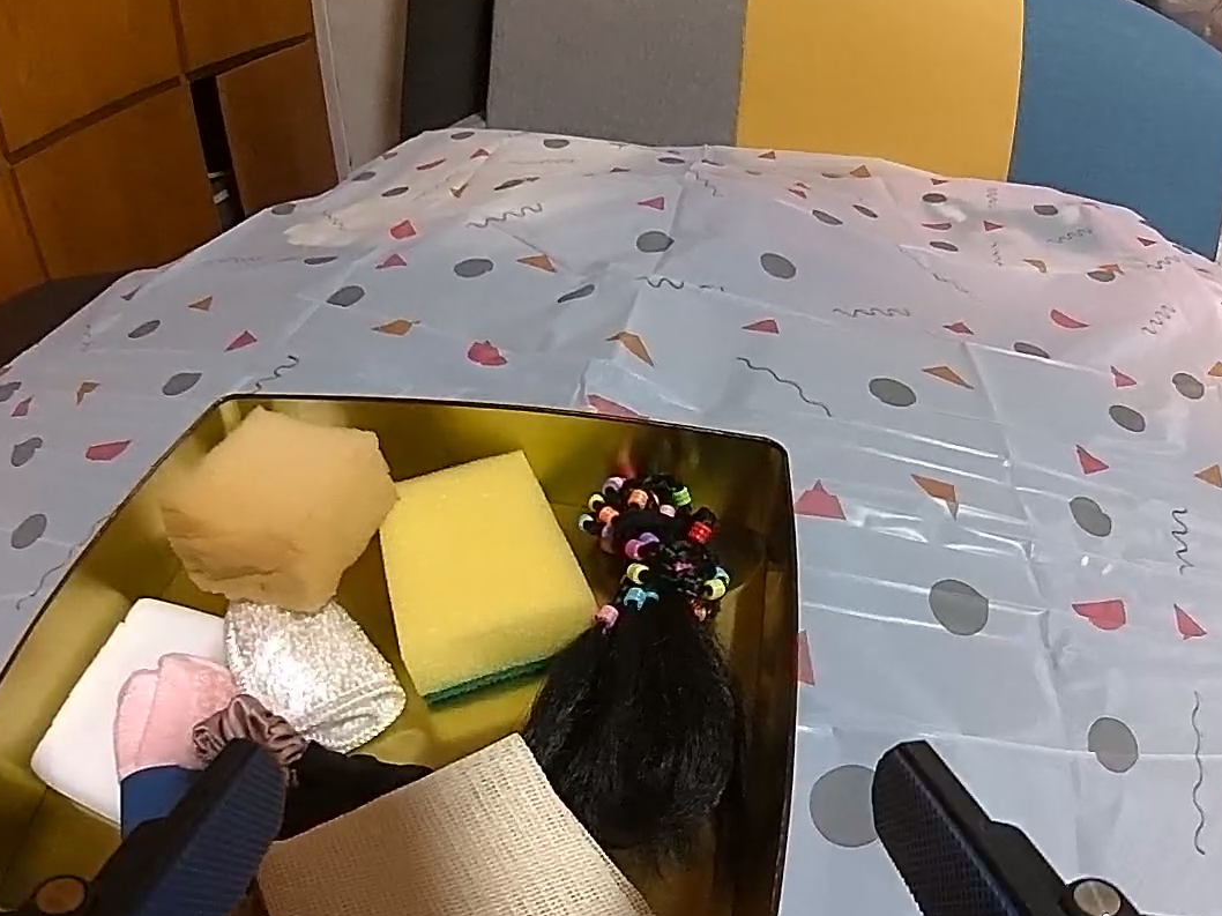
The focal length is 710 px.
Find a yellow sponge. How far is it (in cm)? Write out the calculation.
Location: (489, 590)
Edge pixels: (391, 600), (568, 545)
Apparent size = sqrt((568 - 391)**2 + (600 - 545)**2) = 185 px
Actual size ~ 6.8 cm
Distance from the camera = focal length * actual size / apparent size = 710 * 6.8 / 185 = 26.1 cm
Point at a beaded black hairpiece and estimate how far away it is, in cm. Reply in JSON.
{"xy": [636, 715], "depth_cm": 21.1}
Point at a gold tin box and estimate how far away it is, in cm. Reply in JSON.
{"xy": [14, 835], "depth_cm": 20.0}
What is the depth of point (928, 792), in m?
0.086
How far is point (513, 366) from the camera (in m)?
0.411
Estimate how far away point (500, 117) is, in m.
0.934
